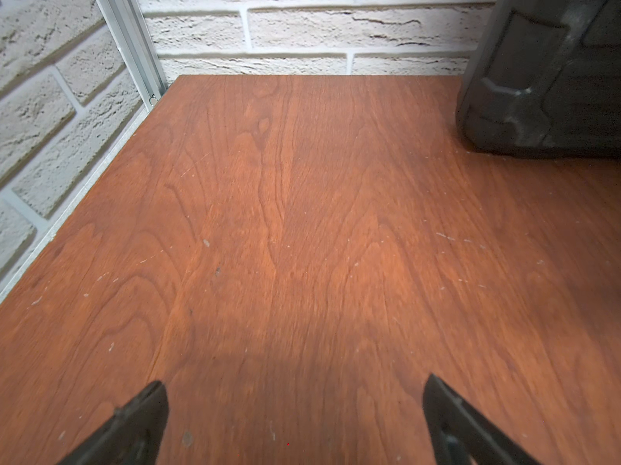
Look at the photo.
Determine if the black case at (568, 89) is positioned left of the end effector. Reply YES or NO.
NO
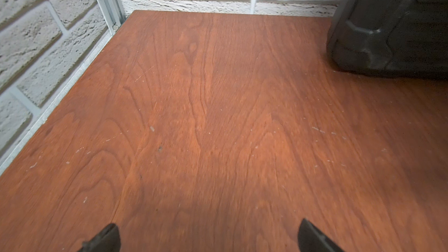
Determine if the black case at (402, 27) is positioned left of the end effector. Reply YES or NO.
NO
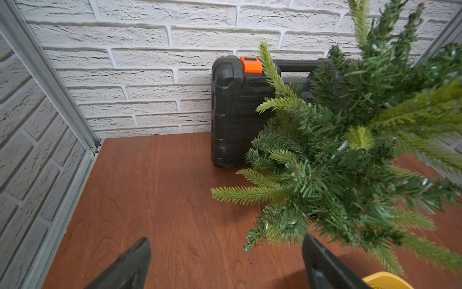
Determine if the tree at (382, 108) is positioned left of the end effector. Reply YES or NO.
NO
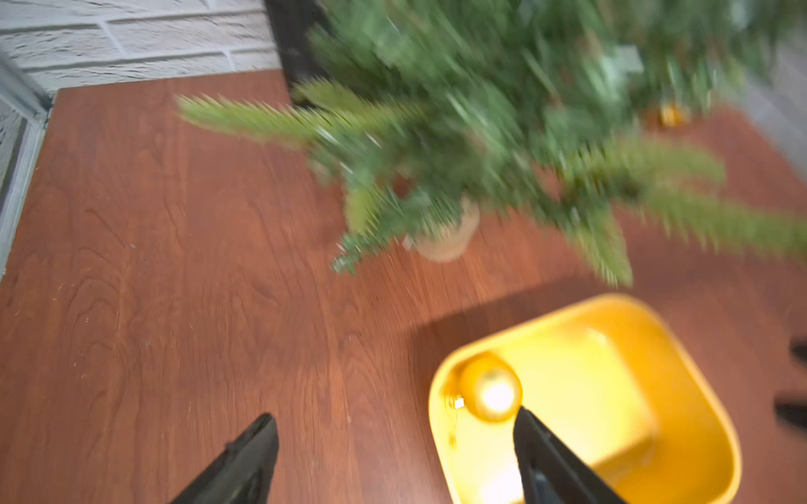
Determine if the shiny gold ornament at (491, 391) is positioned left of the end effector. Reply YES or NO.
NO
